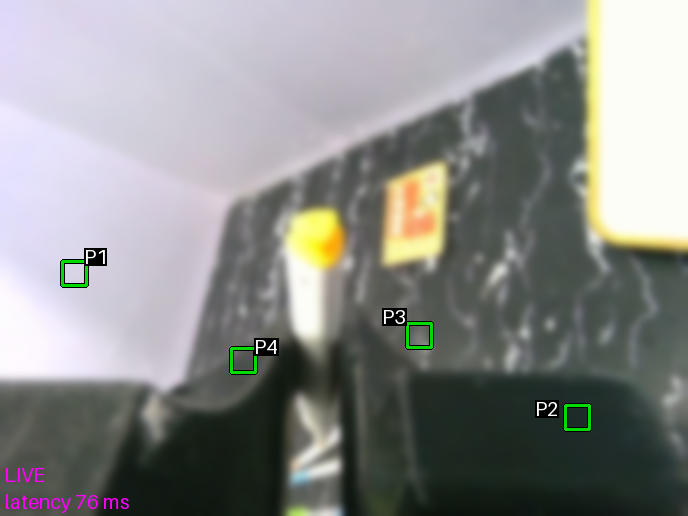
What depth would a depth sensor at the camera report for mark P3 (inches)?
The depth of mark P3 is 16.1 inches.
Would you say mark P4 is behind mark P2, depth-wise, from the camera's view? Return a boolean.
True
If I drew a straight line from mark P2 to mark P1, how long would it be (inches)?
The 3D distance between mark P2 and mark P1 comes to 33.7 inches.
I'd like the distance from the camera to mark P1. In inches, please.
The estimated depth of mark P1 from the camera is 28.9 inches.
